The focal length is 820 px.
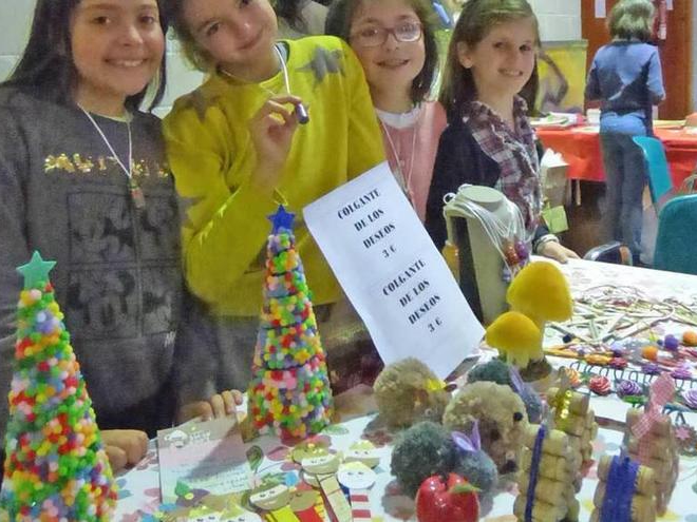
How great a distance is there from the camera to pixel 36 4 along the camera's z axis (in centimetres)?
71

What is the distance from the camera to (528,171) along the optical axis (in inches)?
50.5

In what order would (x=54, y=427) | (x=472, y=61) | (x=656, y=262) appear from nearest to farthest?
(x=54, y=427) → (x=472, y=61) → (x=656, y=262)

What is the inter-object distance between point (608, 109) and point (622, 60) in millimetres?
211

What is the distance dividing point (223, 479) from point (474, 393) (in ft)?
0.80

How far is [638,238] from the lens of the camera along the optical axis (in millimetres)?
3363

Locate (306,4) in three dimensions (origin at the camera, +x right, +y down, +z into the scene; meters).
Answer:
(-0.05, -0.33, 1.04)

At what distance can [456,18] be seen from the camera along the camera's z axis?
48.9 inches

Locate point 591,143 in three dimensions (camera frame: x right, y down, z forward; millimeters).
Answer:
(1035, -498, 3444)

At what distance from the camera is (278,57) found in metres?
0.93

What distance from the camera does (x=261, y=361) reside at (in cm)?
80

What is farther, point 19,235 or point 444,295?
point 444,295

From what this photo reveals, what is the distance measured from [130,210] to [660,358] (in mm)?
662

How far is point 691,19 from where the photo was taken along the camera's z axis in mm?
4535

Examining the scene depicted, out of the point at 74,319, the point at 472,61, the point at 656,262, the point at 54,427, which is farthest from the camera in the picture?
the point at 656,262

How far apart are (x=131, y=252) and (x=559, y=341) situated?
1.90 ft

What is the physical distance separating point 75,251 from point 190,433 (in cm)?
22

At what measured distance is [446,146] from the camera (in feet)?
3.91

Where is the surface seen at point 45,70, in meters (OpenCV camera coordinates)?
(-0.27, -0.17, 0.72)

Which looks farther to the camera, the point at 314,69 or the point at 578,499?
the point at 314,69

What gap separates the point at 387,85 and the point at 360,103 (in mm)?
56

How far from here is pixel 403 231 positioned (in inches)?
37.6

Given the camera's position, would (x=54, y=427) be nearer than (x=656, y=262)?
Yes
